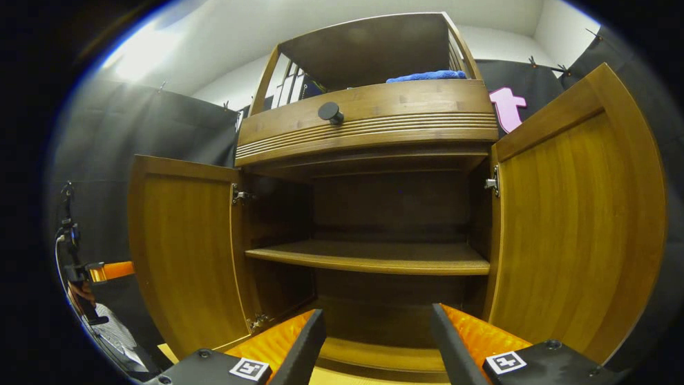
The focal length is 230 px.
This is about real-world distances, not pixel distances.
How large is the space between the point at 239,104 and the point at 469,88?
1.539 metres

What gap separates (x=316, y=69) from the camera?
74.7 cm

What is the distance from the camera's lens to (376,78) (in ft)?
2.583

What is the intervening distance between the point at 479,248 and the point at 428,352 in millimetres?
377

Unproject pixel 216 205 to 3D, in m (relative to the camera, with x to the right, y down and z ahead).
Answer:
(-0.321, 0.028, 0.499)

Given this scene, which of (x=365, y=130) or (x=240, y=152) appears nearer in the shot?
(x=365, y=130)

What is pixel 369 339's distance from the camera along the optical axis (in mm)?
559

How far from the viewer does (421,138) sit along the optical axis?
357 mm

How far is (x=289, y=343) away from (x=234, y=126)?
147.2 cm

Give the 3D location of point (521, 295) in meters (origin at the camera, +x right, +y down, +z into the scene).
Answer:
(0.224, 0.143, 0.181)

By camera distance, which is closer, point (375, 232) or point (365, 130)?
point (365, 130)

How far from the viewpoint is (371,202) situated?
32.19 inches

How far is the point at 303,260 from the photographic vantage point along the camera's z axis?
18.86 inches

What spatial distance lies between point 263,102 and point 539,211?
71.7cm

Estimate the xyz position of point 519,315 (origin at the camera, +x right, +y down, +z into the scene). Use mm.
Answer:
(222, 172, 169)

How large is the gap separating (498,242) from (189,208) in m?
0.626

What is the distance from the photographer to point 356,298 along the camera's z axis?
2.694 ft

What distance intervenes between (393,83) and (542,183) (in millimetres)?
349

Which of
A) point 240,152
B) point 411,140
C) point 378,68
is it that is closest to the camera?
point 411,140

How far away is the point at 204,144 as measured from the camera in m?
1.207

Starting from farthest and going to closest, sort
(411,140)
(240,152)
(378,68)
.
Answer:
(378,68)
(240,152)
(411,140)

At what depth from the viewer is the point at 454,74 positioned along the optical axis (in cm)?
37.4
